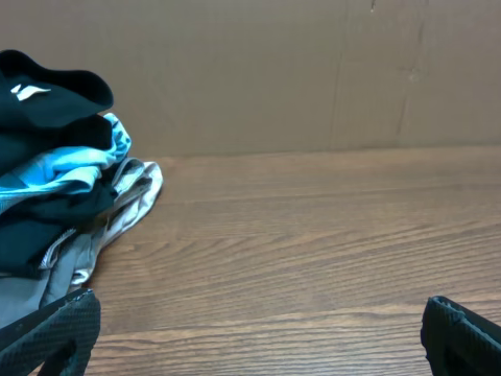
By how much, and which way, is the black garment @ (19, 234) off to the side of the gripper? Answer in cm. Round it. Answer in JSON. Use signs: + is right.
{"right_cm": -19}
how far forward must the claw go to be level with the black garment @ (19, 234)
Answer in cm. Round it. Answer in JSON.
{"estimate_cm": 15}
Is the gripper to the left of the light blue shirt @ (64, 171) in the image? Answer in JSON.
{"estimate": false}
